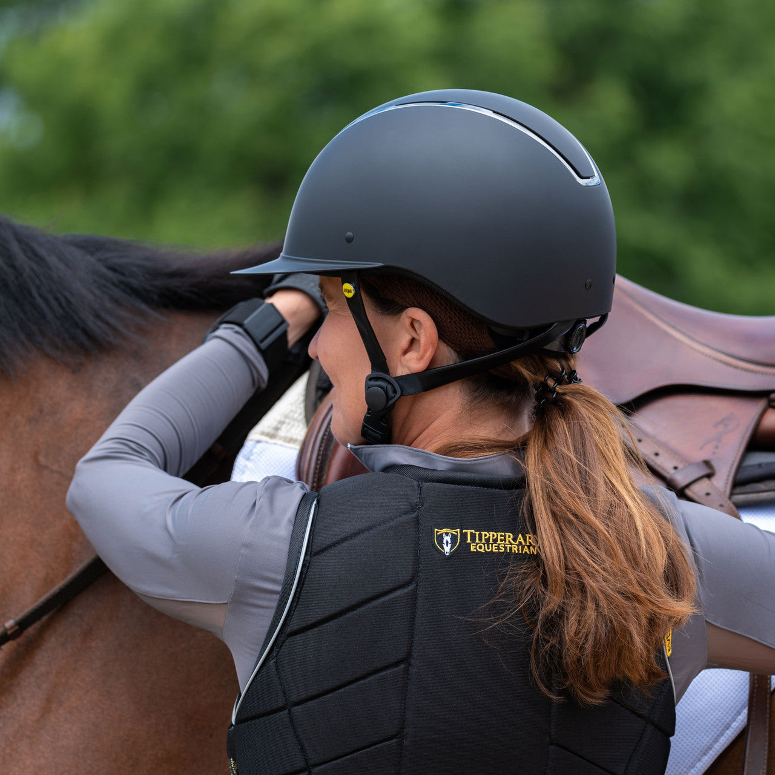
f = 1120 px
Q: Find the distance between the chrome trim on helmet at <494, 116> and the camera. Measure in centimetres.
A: 93.3 centimeters
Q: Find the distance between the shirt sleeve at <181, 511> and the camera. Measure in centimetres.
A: 85.7 centimeters
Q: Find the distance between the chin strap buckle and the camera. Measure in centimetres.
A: 90.5 centimeters
